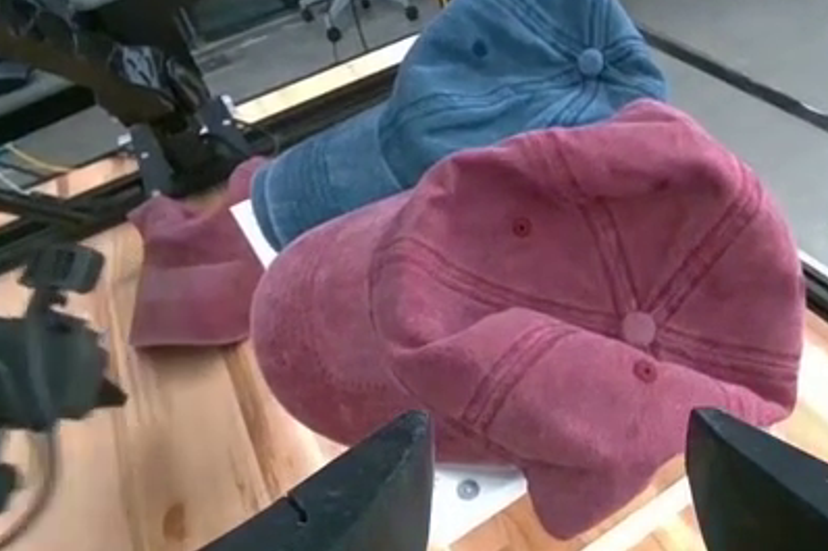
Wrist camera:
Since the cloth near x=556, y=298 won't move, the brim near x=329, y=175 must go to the right in the image to meet it.
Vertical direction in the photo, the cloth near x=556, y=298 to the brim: up.
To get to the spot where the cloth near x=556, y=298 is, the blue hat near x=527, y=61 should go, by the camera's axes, 1.0 centimeters right, 14.2 centimeters down and 9.0 centimeters back.
